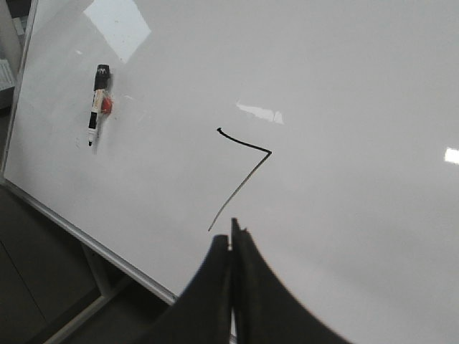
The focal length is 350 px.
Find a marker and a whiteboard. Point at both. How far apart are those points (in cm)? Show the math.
Marker: pixel (102, 74), depth ~ 60.4 cm
Whiteboard: pixel (343, 87), depth ~ 39.5 cm
Difference across the image ~ 34.7 cm
Depth difference = 60.4 - 39.5 = 20.9 cm
Distance = sqrt(difference across the image**2 + depth difference**2) = sqrt(34.7**2 + 20.9**2) = 40.5 cm
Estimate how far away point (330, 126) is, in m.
0.400
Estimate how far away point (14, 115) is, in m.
0.811
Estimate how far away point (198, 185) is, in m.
0.504
